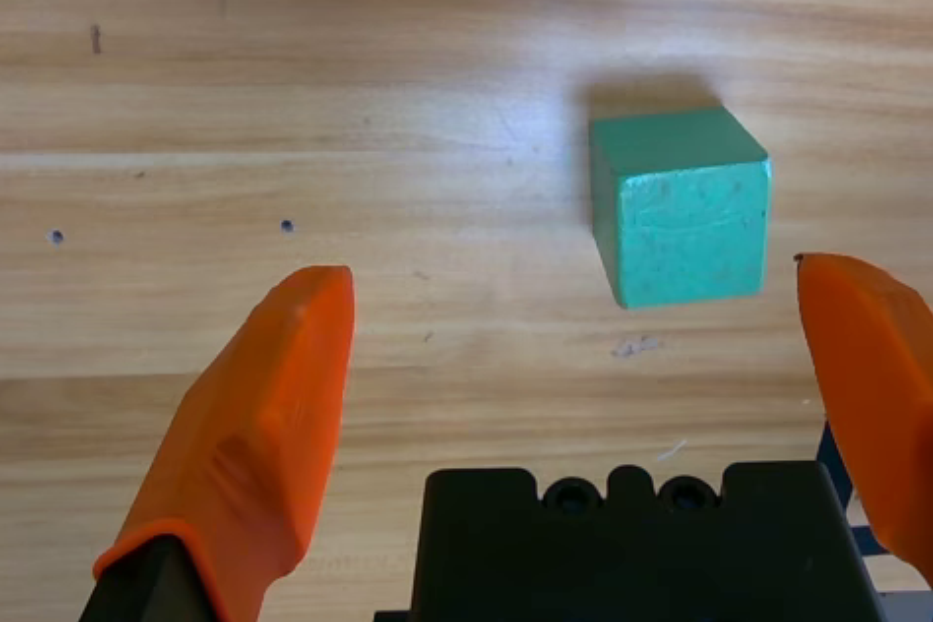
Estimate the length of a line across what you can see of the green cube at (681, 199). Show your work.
True size ≈ 5.6 cm
Edge pixels: (673, 110), (692, 302)
Size in pixels = √((692 - 673)² + (302 - 110)²) = 193 px
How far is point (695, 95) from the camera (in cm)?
22.6
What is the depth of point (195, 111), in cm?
21.5
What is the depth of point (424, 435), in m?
0.279
